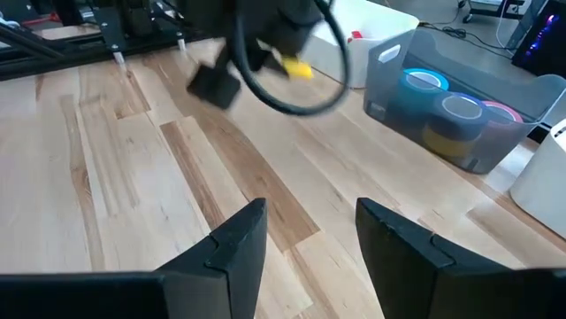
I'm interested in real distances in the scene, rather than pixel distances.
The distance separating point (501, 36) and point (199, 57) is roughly 335 cm.
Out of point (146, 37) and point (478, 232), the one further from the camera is point (146, 37).
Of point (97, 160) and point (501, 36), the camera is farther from point (501, 36).
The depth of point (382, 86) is 37 cm.
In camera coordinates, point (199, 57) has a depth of 50 cm.
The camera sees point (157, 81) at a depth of 44 cm.
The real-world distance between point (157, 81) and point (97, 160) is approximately 17 cm.
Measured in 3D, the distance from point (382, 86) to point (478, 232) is 20 cm.
